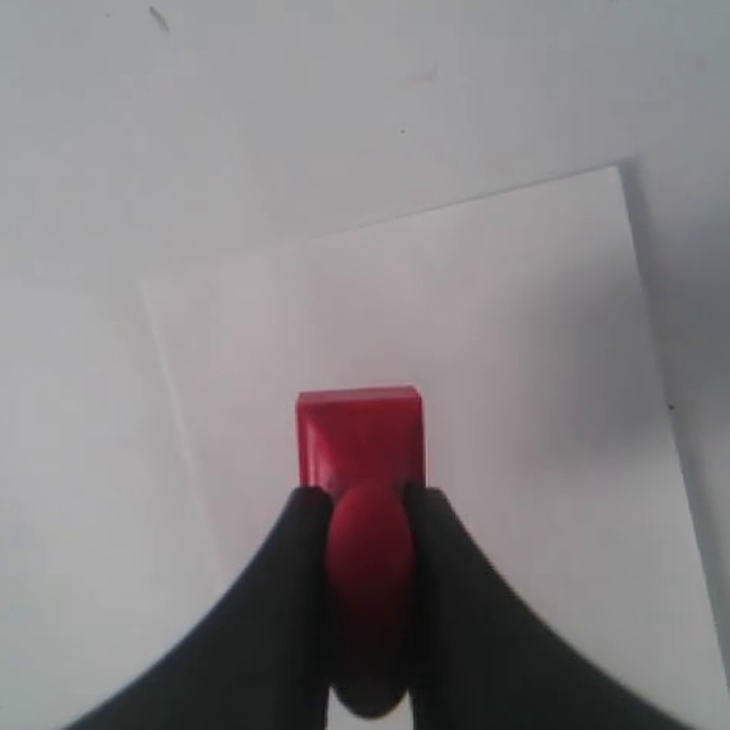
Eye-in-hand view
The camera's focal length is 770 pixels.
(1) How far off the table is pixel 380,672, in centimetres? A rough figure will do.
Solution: About 7 centimeters
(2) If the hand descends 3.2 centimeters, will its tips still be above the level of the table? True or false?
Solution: True
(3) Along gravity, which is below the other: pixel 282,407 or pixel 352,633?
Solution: Pixel 282,407
